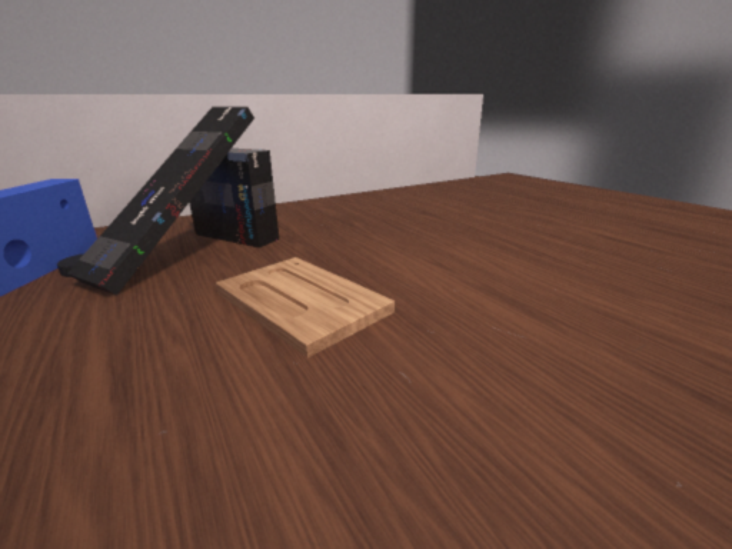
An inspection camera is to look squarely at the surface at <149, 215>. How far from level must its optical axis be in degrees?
55
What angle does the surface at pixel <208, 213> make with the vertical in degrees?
0
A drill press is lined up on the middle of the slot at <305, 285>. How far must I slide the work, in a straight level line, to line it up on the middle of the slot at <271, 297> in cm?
3
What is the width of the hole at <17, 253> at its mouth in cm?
3
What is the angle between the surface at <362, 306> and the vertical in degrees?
89
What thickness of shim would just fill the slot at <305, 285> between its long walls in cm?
2
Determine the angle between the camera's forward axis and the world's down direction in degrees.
66
